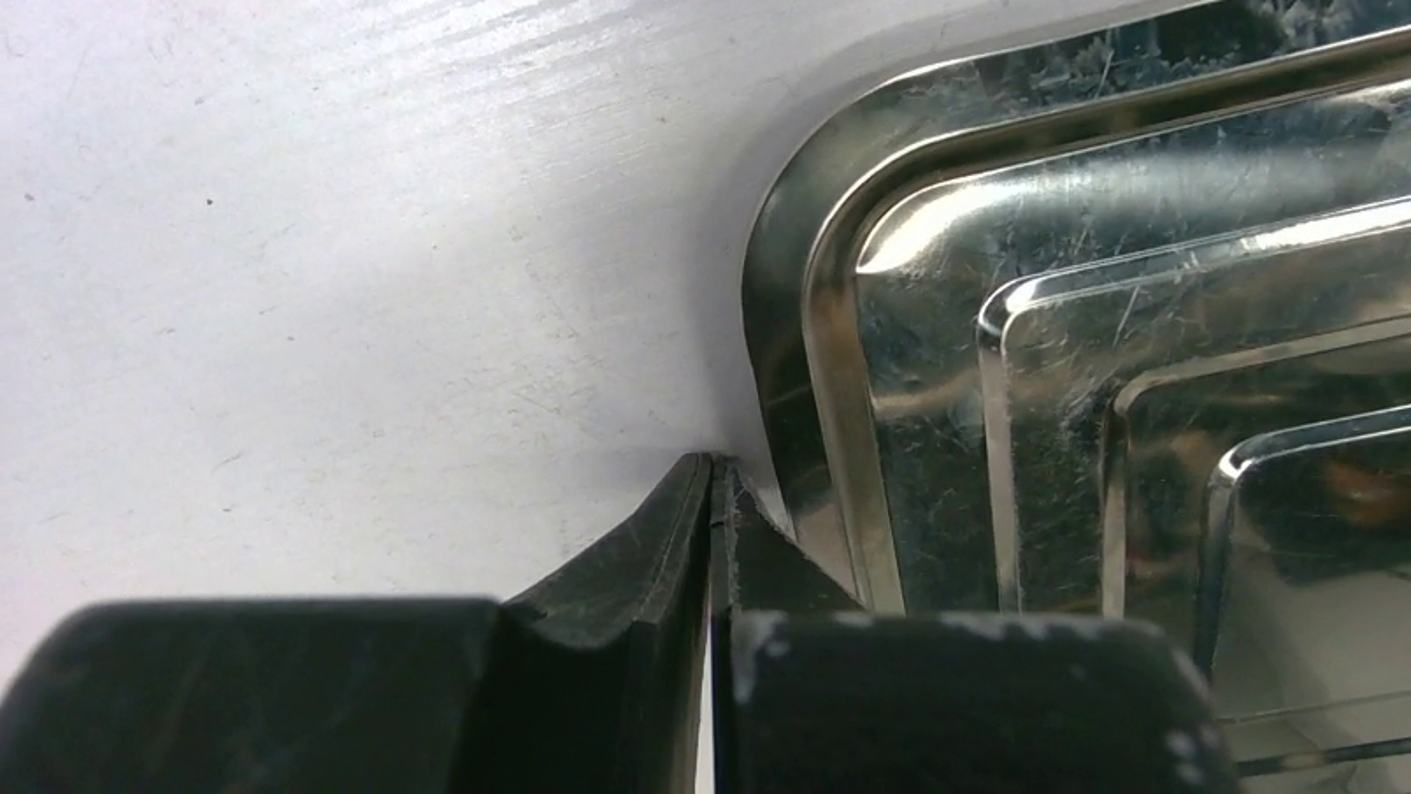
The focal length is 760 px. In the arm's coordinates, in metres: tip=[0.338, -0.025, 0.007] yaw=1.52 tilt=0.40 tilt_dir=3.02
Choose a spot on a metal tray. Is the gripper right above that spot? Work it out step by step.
Metal tray: at (1278, 104)
Spot straight below the gripper: (713, 468)
Offset right in the image ≈ 0.087 m
Offset up in the image ≈ 0.069 m
Image right, in the arm's axes = (cos(yaw), sin(yaw)) = (cos(1.52), sin(1.52)) = (0.051, 0.999)
Image up, in the arm's axes = (-sin(yaw), cos(yaw)) = (-0.999, 0.051)
Move = offset right × image right + offset up × image up = 0.087 × (0.051, 0.999) + 0.069 × (-0.999, 0.051) = (-0.064, 0.090) m
New position = tip + move = (0.338, -0.025) + (-0.064, 0.090) = (0.274, 0.065) m
Distance to move = √((-0.064)² + 0.090²) = 0.110 m
Lined up (within 0.02 m)? 0.110 ≥ 0.02, so no
